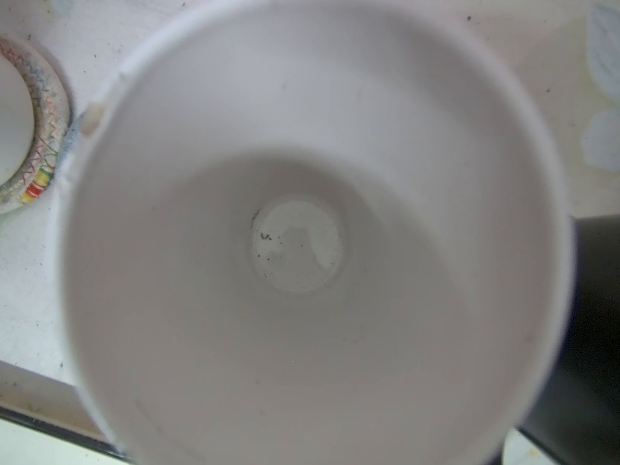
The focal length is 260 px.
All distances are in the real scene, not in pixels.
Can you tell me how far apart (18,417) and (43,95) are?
0.180 m

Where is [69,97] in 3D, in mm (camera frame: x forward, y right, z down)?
(154, -152, -80)

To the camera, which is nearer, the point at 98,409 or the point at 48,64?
the point at 98,409

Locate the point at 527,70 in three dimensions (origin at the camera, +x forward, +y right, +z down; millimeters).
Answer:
(165, 121, -85)

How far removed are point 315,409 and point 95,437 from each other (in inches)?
6.46

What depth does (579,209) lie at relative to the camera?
0.534 ft

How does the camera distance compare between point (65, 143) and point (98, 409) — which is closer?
point (98, 409)

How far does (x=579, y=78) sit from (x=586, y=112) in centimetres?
1.8

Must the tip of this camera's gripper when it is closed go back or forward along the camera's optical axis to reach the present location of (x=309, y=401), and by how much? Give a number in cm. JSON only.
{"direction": "back", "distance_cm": 3.0}

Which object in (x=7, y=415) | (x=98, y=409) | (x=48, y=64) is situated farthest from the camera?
(x=48, y=64)

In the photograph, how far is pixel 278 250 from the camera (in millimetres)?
143

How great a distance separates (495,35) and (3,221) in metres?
0.317

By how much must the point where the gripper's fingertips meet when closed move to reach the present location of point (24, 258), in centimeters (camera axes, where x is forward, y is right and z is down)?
(5.9, -17.4, -4.0)

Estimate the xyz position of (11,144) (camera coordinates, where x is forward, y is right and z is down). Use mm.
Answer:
(131, -166, -46)

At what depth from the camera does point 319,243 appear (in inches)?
5.63

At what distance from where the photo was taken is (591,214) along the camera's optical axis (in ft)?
0.534

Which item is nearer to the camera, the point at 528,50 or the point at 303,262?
the point at 303,262

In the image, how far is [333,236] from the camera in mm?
143

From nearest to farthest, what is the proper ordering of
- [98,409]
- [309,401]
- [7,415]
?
1. [98,409]
2. [309,401]
3. [7,415]

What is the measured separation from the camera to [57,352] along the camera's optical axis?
5.83 inches

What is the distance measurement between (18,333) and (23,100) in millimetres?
135

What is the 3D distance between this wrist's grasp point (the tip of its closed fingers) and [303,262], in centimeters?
6.5

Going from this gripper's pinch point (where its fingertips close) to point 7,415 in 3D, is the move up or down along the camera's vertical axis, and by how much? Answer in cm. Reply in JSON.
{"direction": "down", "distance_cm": 4.5}

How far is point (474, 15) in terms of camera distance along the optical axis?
6.49 inches

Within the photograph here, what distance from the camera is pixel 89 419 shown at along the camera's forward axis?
14.7 cm

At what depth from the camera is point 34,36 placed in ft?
0.508
